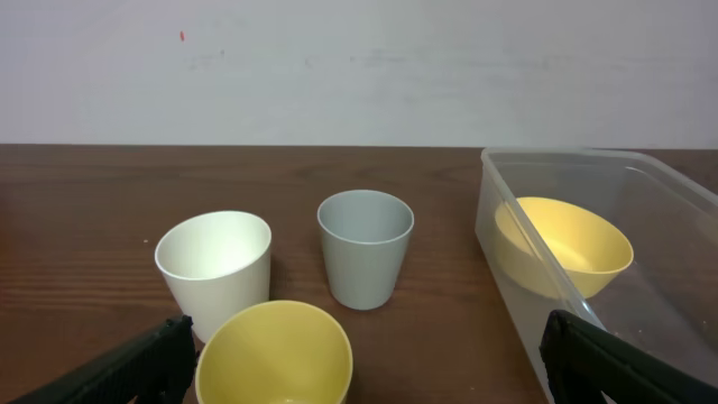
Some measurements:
**If y coordinates were measured upward from the bottom edge of the photo, which of the yellow cup near (x=275, y=359) or the white cup near (x=213, y=250) would have the larger y?**
The white cup

**Suppose the picture is rotated 360 degrees. Which side of the gripper would the white cup near (x=213, y=250) then be on, left or right?**
Left

